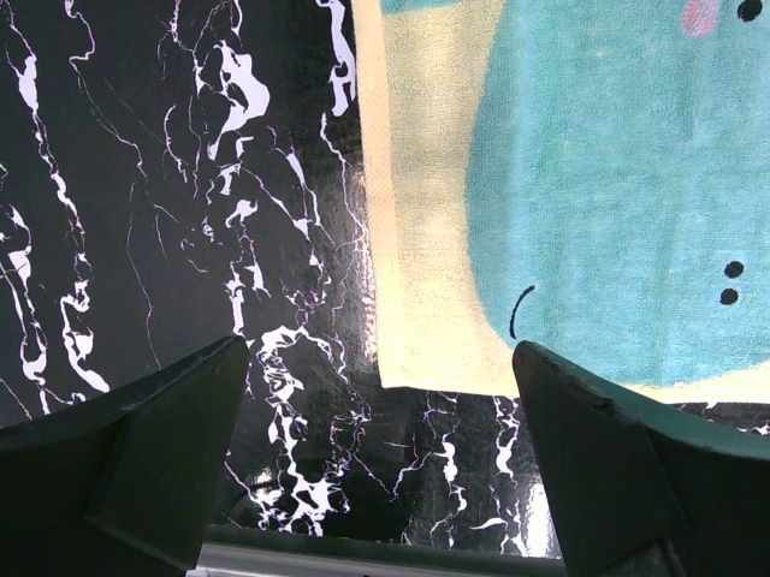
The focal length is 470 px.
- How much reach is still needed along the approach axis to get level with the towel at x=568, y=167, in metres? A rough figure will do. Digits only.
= 0.11
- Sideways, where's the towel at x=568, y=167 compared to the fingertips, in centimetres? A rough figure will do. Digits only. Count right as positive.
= +9
